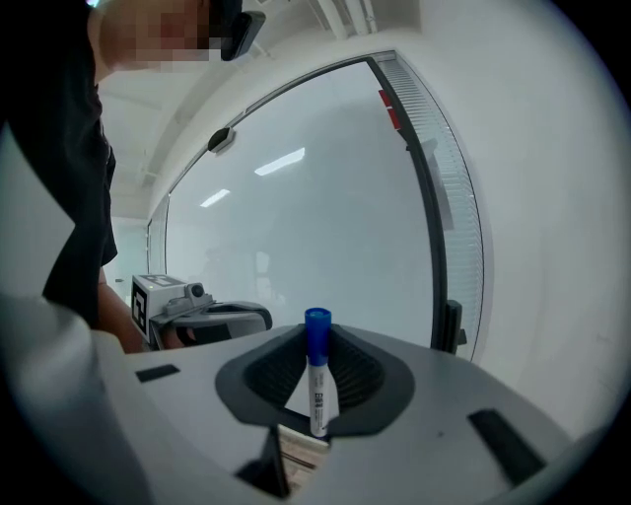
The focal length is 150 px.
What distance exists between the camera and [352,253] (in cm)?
22.7

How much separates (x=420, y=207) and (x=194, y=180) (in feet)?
2.531

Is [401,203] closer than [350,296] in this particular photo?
Yes

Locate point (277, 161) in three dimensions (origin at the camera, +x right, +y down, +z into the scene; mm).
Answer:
(-85, -200, 291)

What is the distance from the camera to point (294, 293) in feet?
0.892

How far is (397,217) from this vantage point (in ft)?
0.651

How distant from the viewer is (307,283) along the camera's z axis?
0.260 meters

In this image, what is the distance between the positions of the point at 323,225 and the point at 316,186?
72 mm

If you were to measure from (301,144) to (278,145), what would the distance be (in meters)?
0.064

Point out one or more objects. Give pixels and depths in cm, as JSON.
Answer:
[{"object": "whiteboard marker", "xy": [318, 386], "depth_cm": 10.2}]

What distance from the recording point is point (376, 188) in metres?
0.211

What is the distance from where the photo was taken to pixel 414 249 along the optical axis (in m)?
0.189

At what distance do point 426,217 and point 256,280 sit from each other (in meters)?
0.336

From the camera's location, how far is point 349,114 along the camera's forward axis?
22.3cm

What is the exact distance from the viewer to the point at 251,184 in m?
0.324

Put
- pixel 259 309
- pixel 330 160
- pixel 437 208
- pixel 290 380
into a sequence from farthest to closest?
pixel 330 160
pixel 437 208
pixel 259 309
pixel 290 380

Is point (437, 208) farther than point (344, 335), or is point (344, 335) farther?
point (437, 208)

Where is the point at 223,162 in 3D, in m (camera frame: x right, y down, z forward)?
(-0.300, -0.290, 0.391)
